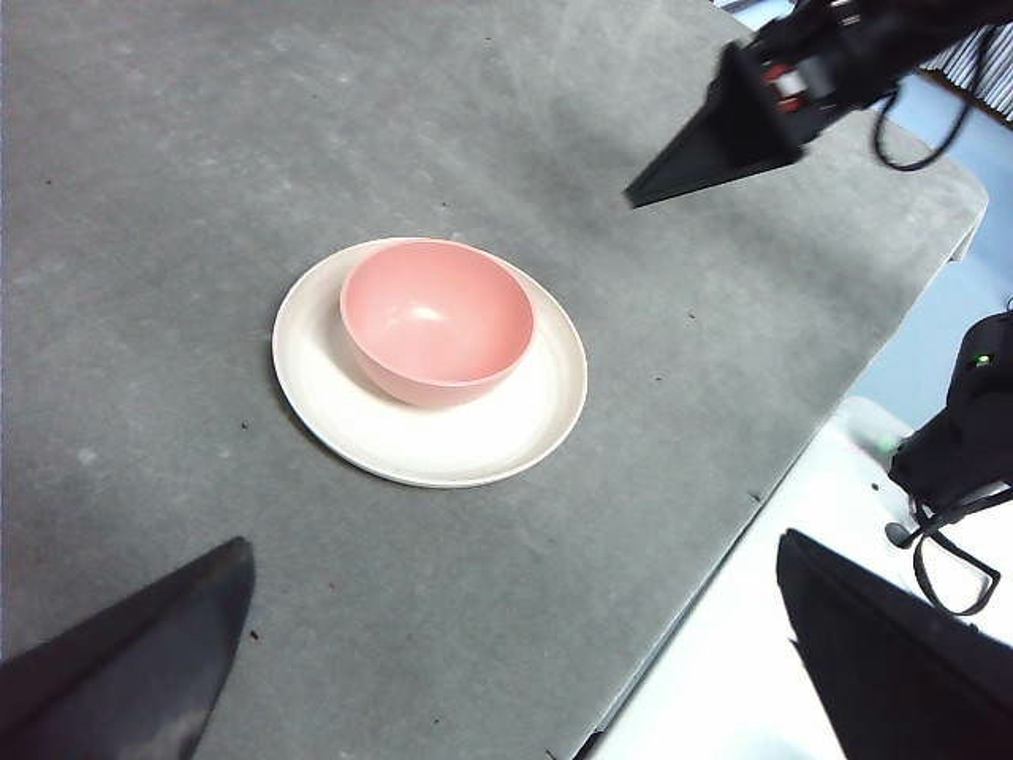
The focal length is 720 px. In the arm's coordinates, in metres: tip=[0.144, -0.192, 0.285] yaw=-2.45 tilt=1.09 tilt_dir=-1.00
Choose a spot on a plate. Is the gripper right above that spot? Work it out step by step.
Plate: at (477, 452)
Where the gripper would land: below the picture
Offset right in the picture ≈ 0.028 m
Offset up in the picture ≈ 0.201 m
Picture right, in the arm's axes = (cos(yaw), sin(yaw)) = (cos(-2.45), sin(-2.45)) = (-0.770, -0.638)
Picture up, in the arm's axes = (-sin(yaw), cos(yaw)) = (0.638, -0.770)
Move = offset right × picture right + offset up × picture up = 0.028 × (-0.770, -0.638) + 0.201 × (0.638, -0.770) = (0.107, -0.173) m
Target = tip + move = (0.144, -0.192) + (0.107, -0.173) = (0.251, -0.365) m
Distance to move = √(0.107² + (-0.173)²) = 0.203 m
Lined up (within 0.02 m)? 0.203 ≥ 0.02, so no
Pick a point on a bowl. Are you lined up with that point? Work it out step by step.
Bowl: at (436, 317)
Where the gripper would land: below the picture
Offset right in the picture ≈ -0.005 m
Offset up in the picture ≈ 0.304 m
Picture right, in the arm's axes = (cos(yaw), sin(yaw)) = (cos(-2.45), sin(-2.45)) = (-0.770, -0.638)
Picture up, in the arm's axes = (-sin(yaw), cos(yaw)) = (0.638, -0.770)
Move = offset right × picture right + offset up × picture up = -0.005 × (-0.770, -0.638) + 0.304 × (0.638, -0.770) = (0.198, -0.231) m
Target = tip + move = (0.144, -0.192) + (0.198, -0.231) = (0.342, -0.423) m
Distance to move = √(0.198² + (-0.231)²) = 0.304 m
Lined up (within 0.02 m)? 0.304 ≥ 0.02, so no
